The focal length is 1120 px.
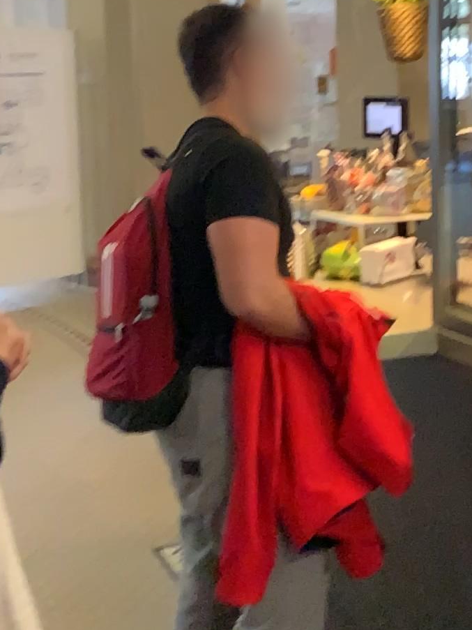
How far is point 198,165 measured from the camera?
2.07 metres

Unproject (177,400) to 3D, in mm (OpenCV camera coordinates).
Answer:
(-112, 163, 2197)

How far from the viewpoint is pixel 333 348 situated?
2.08 m

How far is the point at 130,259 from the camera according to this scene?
2160 mm

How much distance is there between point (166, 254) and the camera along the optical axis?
2138 millimetres

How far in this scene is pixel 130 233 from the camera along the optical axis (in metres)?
2.16

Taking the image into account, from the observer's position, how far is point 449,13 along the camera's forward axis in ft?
7.35

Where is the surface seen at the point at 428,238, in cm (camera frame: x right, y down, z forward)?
(44, -17, 252)

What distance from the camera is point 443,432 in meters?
2.37

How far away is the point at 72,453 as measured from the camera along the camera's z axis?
4493 millimetres

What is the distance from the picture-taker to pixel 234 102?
2265 millimetres
